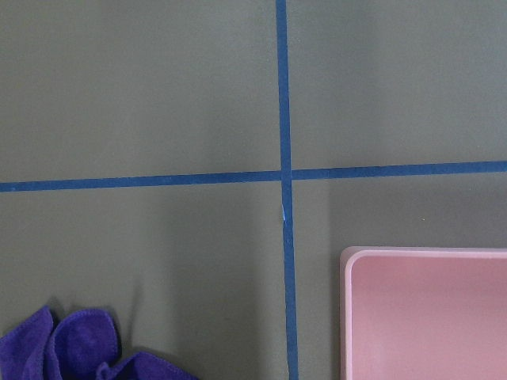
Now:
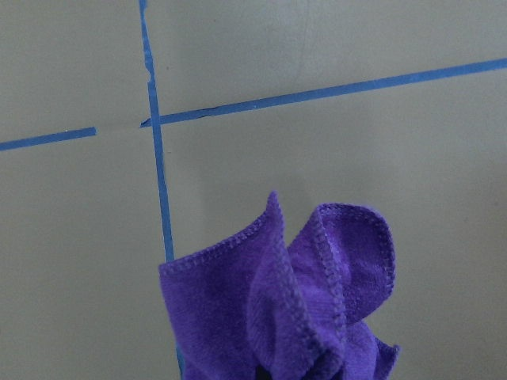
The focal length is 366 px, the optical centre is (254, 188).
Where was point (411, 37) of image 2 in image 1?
[169, 138]
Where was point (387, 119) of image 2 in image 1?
[136, 218]
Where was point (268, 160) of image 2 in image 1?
[21, 245]
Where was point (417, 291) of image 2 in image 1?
out of view
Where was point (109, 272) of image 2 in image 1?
out of view
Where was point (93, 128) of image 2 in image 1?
out of view
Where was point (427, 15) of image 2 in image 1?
[186, 117]
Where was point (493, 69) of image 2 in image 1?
[242, 181]
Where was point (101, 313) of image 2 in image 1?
out of view
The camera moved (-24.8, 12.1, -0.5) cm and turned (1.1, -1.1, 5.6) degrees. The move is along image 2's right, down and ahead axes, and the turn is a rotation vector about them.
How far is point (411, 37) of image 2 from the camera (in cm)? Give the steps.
In image 1: (169, 138)
Lens distortion: small
Corrected for the turn = (169, 138) rotated by (-1.1, 1.1, -5.6) degrees = (172, 153)
Shift in x = 172 - 411 = -239 px
Pixels from centre = 172 - 254 = -82 px
Depth = (focal length · move right - pixels from centre · move ahead) / shift = (366 · (-24.8) - (-82) · (-0.5)) / (-239) = (-9076.8 - 41) / (-239) = -9117.8 / (-239) = 38.1 cm
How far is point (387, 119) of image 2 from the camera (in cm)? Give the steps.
In image 1: (136, 218)
Lens distortion: small
Corrected for the turn = (136, 218) rotated by (-1.1, 1.1, -5.6) degrees = (147, 236)
Shift in x = 147 - 387 = -240 px
Pixels from centre = 147 - 254 = -107 px
Depth = (focal length · move right - pixels from centre · move ahead) / shift = (366 · (-24.8) - (-107) · (-0.5)) / (-240) = (-9076.8 - 53.5) / (-240) = -9130.3 / (-240) = 38.0 cm
